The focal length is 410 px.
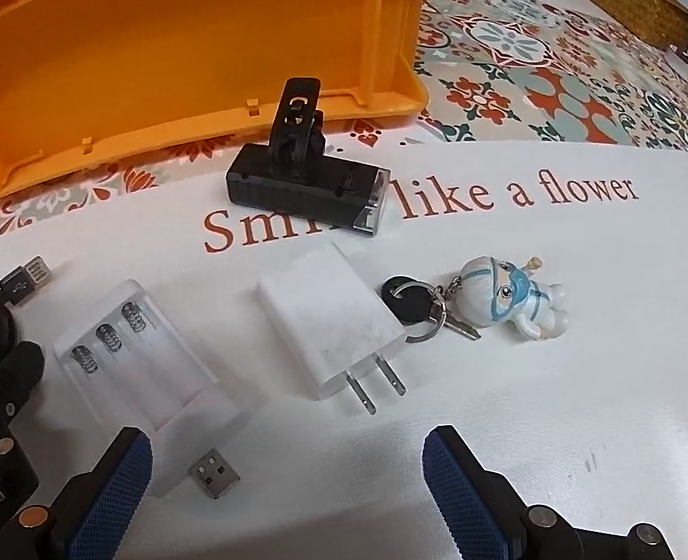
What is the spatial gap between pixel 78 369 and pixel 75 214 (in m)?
0.10

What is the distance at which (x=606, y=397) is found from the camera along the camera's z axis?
0.16 meters

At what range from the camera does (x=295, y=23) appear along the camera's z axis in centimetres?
17.0

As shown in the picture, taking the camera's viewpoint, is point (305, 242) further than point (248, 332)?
Yes

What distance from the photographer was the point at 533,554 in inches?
2.44

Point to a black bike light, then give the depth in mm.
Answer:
(307, 190), 173 mm

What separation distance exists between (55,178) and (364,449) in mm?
229

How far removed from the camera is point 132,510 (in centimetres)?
8.3

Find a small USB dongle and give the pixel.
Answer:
(214, 473)

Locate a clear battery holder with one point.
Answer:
(147, 357)

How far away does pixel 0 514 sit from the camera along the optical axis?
0.07 m

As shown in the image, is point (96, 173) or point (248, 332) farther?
point (96, 173)

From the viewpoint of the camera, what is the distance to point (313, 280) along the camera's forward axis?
0.487 ft

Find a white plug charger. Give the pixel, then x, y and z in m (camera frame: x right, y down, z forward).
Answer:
(333, 324), at (-0.003, 0.015, 0.140)

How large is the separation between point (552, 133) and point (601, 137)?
54 mm

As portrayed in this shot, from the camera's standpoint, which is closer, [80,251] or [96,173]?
[80,251]

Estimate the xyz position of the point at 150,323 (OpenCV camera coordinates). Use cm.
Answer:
(-7.6, 1.6, 15.0)

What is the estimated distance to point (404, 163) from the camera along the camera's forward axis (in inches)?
8.45

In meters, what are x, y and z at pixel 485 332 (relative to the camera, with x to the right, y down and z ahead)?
(0.060, 0.021, 0.168)

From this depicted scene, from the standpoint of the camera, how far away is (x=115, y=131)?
192 millimetres

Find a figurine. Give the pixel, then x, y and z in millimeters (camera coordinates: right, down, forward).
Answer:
[508, 297], at (63, 5, 150)

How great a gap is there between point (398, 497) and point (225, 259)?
0.12 m
